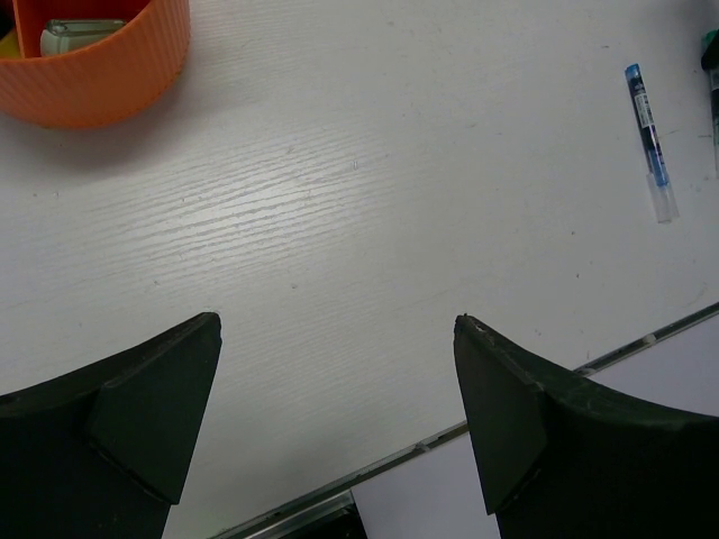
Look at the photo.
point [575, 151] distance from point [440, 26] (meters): 0.152
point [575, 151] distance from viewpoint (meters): 0.369
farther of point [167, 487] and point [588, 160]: point [588, 160]
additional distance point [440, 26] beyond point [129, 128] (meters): 0.062
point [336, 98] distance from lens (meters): 0.326
